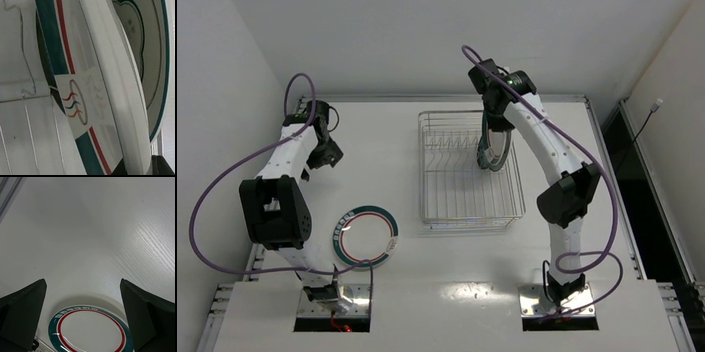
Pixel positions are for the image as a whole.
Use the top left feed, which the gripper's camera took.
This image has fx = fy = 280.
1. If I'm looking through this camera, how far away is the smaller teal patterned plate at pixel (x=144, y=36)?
The z-distance from the camera to the smaller teal patterned plate at pixel (x=144, y=36) is 220 mm.
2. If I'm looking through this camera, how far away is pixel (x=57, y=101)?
The z-distance from the camera to pixel (x=57, y=101) is 364 mm.
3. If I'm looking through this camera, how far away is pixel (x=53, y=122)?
The z-distance from the camera to pixel (x=53, y=122) is 374 mm.
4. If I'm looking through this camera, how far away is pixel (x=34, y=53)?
The z-distance from the camera to pixel (x=34, y=53) is 358 mm.
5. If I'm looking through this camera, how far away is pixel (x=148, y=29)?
The z-distance from the camera to pixel (x=148, y=29) is 212 mm.
